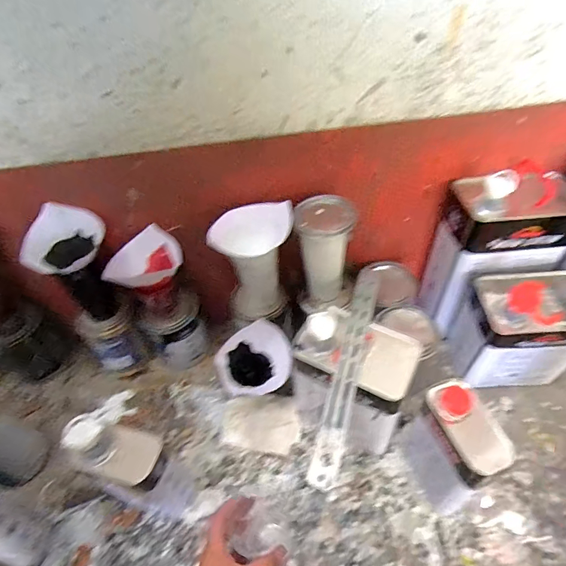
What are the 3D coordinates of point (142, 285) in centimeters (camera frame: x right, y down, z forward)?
(-21.4, 0.4, 58.9)

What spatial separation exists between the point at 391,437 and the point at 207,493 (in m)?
0.301

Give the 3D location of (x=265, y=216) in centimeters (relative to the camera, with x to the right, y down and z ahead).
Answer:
(-2.8, -10.5, 61.7)

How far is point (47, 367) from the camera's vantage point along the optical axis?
0.780 metres

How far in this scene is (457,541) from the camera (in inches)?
21.06

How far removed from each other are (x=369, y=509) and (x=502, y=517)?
18.3 cm

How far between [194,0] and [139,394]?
0.622 m

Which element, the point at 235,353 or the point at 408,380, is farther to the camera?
the point at 235,353

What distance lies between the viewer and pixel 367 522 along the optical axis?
1.820 feet

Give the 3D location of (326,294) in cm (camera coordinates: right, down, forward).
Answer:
(7.4, 1.9, 66.0)

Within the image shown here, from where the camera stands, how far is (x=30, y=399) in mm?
710

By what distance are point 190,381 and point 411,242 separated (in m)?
0.487

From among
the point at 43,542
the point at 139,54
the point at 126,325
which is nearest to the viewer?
the point at 139,54

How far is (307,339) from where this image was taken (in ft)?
1.820

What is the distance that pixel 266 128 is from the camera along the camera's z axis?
0.541 metres

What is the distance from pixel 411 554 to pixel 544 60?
67.3 cm

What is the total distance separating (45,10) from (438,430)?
667mm

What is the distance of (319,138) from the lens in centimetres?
56.5

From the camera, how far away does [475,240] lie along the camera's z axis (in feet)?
1.946

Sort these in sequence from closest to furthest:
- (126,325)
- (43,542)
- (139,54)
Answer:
(139,54), (43,542), (126,325)

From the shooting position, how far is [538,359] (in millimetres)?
610

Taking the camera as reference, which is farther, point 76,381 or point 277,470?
point 76,381

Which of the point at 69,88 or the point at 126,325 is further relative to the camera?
the point at 126,325
